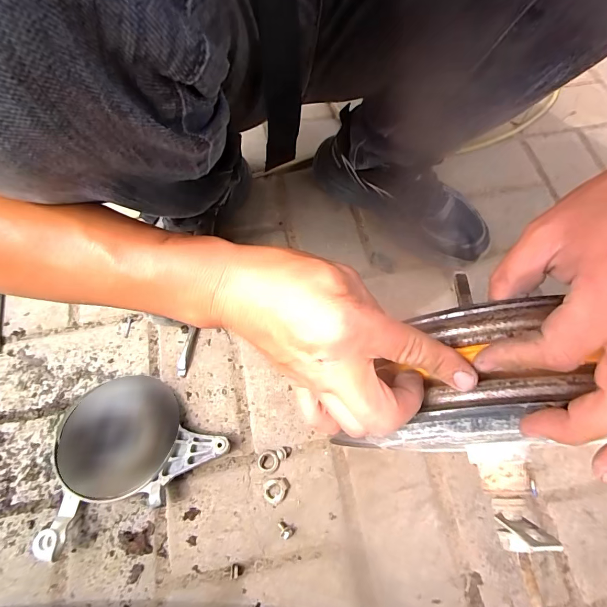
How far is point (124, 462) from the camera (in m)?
0.39
